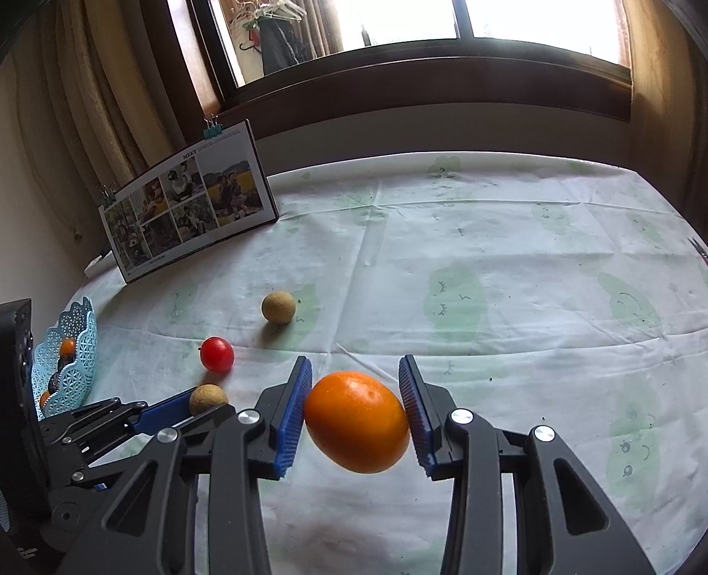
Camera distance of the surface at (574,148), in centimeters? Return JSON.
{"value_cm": 46}
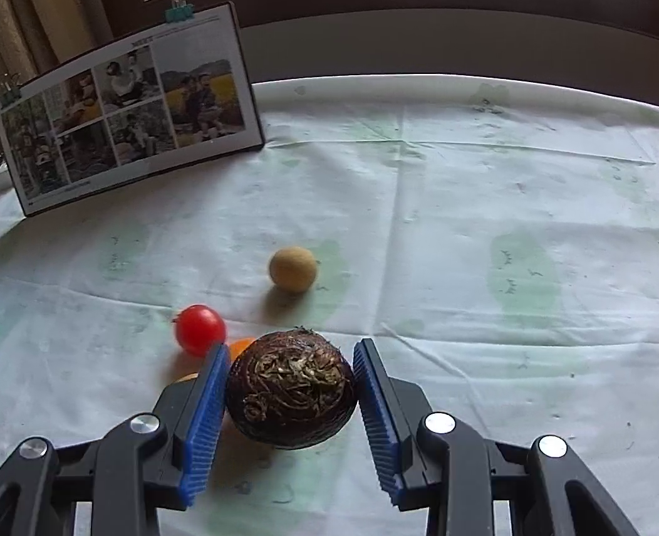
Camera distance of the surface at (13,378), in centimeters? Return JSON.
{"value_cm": 19}
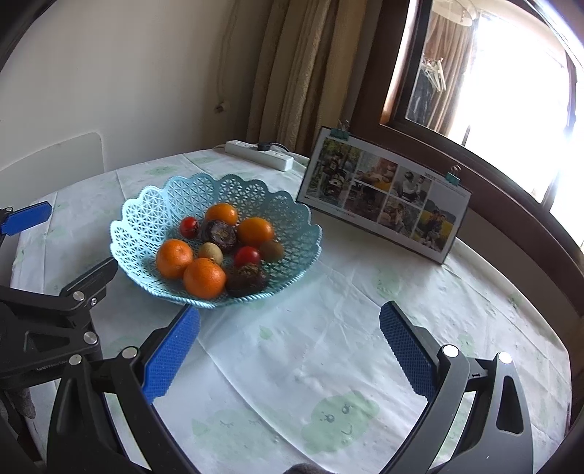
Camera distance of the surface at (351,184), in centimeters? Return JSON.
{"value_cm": 36}
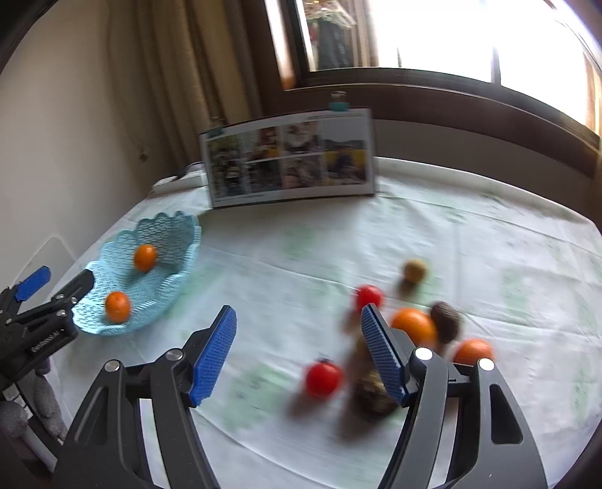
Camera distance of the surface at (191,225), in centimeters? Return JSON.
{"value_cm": 28}
